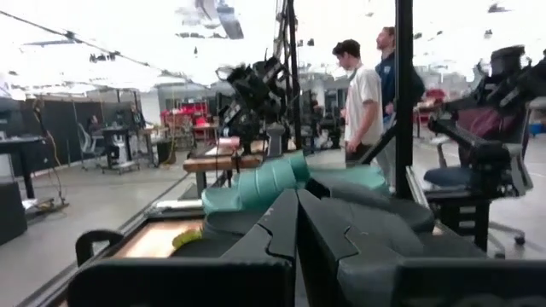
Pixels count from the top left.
**Question:** Tell me the distance between the camera and the ceiling at x=101, y=34. Answer in cm.
**Answer:** 496 cm

**Question:** Where along the depth axis is the spot at x=61, y=219, counting from the camera (cm)?
**Answer:** 336 cm

**Question:** which one closer to camera, the spot at x=442, y=55 or the spot at x=155, y=241?
**Answer:** The spot at x=155, y=241

**Question:** Could you work out the distance between the spot at x=61, y=219 and the ceiling at x=101, y=34 (cm)?
**Answer:** 343 cm

**Question:** What depth would a depth sensor at the camera report for the spot at x=470, y=238 (cm)?
**Answer:** 80 cm

